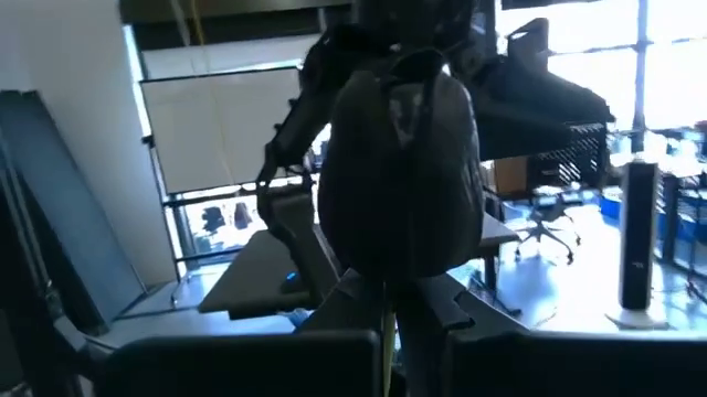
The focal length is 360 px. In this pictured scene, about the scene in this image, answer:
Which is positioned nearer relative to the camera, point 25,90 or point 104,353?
point 104,353

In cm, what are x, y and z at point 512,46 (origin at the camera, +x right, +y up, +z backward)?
(10.5, 10.5, -24.6)

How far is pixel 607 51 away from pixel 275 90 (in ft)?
10.425

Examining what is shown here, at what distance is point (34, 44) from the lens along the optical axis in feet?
8.718

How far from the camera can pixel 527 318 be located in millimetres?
2212

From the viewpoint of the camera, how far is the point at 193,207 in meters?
3.133

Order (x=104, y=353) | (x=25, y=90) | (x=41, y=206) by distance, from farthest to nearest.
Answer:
(x=25, y=90) > (x=41, y=206) > (x=104, y=353)

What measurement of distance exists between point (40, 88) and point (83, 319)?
70.22 inches

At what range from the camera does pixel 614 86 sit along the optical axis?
11.620 feet

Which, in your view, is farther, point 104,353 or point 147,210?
point 147,210

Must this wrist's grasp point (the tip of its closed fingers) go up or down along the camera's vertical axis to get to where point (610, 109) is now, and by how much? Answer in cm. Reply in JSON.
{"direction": "up", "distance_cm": 7.0}

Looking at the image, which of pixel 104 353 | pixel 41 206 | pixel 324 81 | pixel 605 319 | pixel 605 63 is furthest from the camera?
pixel 605 63

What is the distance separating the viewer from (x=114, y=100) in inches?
110.74

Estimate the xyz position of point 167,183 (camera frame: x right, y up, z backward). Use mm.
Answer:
(-1586, 123, -2919)

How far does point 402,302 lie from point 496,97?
8.12 inches

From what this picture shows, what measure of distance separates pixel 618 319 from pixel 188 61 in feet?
11.897

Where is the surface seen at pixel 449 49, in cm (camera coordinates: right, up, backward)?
(6.1, 10.3, -24.6)

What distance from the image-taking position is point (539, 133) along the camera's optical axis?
7.93 inches

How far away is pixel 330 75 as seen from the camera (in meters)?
0.336

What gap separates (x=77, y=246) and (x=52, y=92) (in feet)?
4.021

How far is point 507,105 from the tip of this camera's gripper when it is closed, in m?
0.184

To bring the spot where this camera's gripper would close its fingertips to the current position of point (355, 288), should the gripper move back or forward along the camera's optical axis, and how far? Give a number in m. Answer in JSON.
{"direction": "back", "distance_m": 0.034}

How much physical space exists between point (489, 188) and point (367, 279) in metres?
2.311

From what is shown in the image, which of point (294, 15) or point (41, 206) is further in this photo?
point (294, 15)

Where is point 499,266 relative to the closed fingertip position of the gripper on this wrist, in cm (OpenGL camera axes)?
(114.7, -54.7, -286.3)

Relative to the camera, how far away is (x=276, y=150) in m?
0.480

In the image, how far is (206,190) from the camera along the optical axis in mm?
2975
